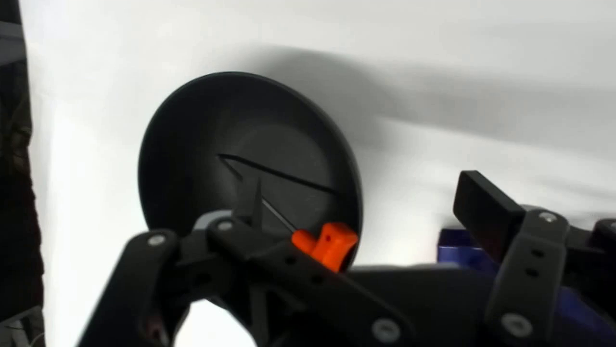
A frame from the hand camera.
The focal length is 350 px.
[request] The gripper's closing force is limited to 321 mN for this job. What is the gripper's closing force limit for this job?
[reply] The closing force limit is 321 mN.
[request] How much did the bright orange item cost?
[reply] The photo doesn't show its price, so I can't tell.
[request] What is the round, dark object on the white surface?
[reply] It looks like a black bowl.
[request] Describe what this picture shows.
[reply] A close view from above shows a round black container with a thin dark item and something bright orange in it, on a white surface, with black gripper parts in the foreground and a dark blue object at the lower right.
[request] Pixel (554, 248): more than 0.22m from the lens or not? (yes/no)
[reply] no
